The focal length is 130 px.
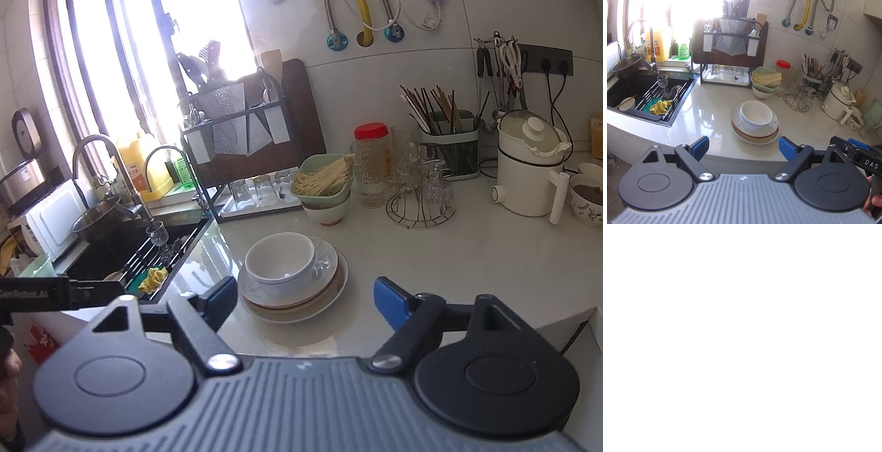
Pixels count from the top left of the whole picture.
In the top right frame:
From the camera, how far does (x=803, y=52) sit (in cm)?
72.8

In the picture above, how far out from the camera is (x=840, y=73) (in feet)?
2.255

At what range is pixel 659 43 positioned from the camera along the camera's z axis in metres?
0.662

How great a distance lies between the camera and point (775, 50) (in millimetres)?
734

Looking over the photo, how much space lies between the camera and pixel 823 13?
0.523 metres

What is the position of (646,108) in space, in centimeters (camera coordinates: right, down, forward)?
(-55.5, 0.0, 57.4)

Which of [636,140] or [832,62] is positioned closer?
[636,140]

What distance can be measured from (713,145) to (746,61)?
19.11 inches

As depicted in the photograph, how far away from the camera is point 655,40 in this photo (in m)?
0.635

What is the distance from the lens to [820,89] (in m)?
0.894

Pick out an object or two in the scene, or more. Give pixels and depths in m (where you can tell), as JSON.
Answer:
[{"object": "sink", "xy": [641, 96]}, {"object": "pale stone counter", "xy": [703, 120], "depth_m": 0.504}, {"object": "red-lidded jar", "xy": [784, 70]}]

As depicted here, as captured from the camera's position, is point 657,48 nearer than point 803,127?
No

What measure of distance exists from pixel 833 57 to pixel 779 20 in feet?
1.437

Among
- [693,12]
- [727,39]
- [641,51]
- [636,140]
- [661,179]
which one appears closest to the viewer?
[661,179]

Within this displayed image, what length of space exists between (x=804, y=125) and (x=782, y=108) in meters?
0.144

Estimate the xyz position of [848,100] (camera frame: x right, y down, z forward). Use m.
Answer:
(0.642, -0.051, 0.604)

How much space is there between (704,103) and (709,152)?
0.838 ft

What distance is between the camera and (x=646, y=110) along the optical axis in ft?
1.856
